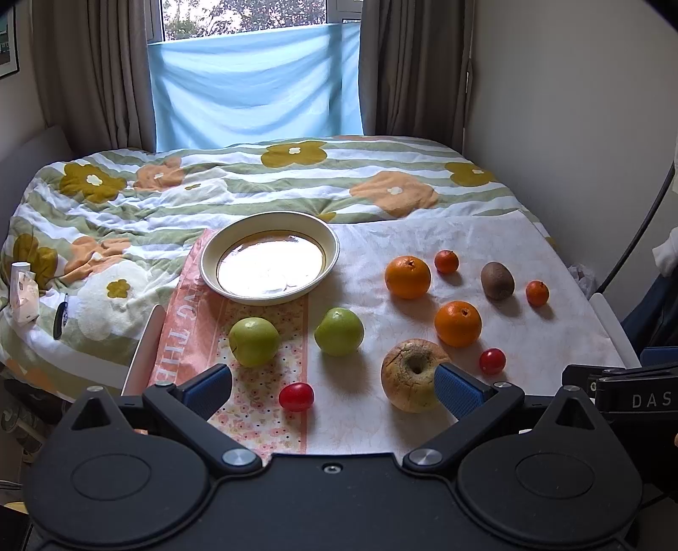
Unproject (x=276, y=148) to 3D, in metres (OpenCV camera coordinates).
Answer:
(-0.233, -0.616, 1.211)

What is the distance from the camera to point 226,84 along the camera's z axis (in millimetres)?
1295

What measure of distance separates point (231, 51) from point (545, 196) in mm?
1586

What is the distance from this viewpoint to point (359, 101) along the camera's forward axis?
142.2 cm

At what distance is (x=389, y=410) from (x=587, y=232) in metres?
1.00

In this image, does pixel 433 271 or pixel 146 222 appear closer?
pixel 433 271

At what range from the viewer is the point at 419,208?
0.94m

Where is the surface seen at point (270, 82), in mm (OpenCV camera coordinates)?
(-317, -1097, 1340)

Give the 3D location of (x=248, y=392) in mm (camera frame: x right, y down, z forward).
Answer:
(-90, 104, 321)

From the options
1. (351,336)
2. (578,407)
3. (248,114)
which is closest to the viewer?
(578,407)

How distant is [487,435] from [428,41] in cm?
169.2

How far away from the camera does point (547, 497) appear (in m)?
0.04

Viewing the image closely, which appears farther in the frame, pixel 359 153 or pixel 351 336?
pixel 359 153

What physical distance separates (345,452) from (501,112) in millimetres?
1458

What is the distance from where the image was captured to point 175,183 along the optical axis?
3.541 feet

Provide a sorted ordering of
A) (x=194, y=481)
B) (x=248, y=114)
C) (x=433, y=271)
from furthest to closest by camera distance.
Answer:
(x=248, y=114) > (x=433, y=271) > (x=194, y=481)

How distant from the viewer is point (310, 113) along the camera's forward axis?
1498 millimetres

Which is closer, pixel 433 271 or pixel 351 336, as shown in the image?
pixel 351 336

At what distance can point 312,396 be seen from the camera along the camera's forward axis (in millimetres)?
303

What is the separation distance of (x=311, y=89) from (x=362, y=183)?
0.82 m

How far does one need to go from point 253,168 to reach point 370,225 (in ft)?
2.53

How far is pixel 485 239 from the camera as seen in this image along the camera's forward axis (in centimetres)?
51.2

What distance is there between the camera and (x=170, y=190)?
3.442 feet
